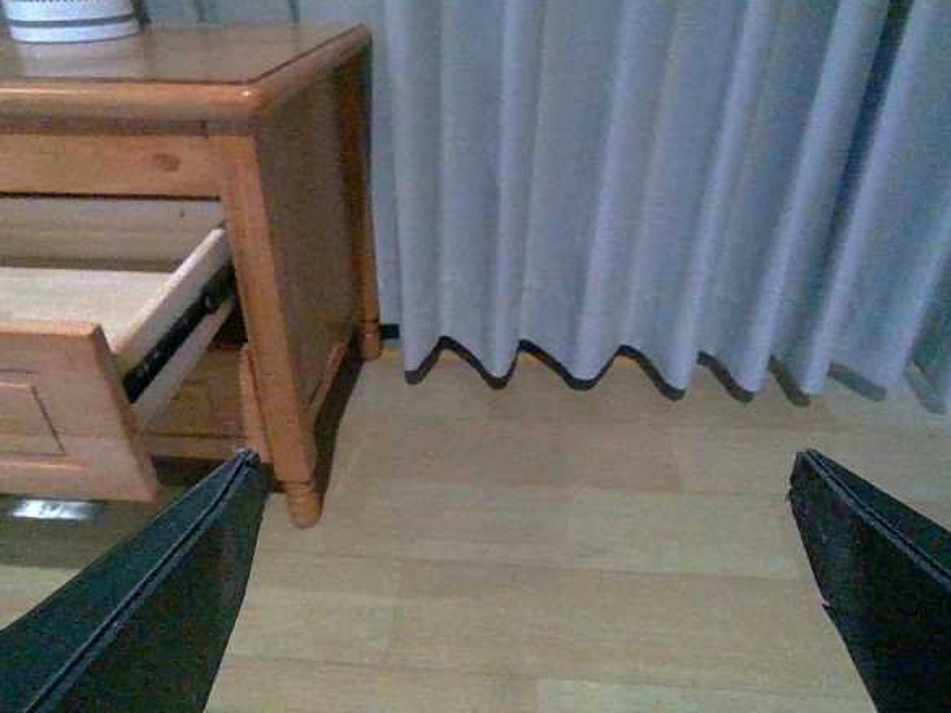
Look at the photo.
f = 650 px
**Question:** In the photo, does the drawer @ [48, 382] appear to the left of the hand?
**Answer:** Yes

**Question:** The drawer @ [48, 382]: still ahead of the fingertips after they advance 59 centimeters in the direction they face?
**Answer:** No

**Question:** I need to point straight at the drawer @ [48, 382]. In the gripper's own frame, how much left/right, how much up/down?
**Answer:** 27.1 centimeters to the left, 15.9 centimeters down

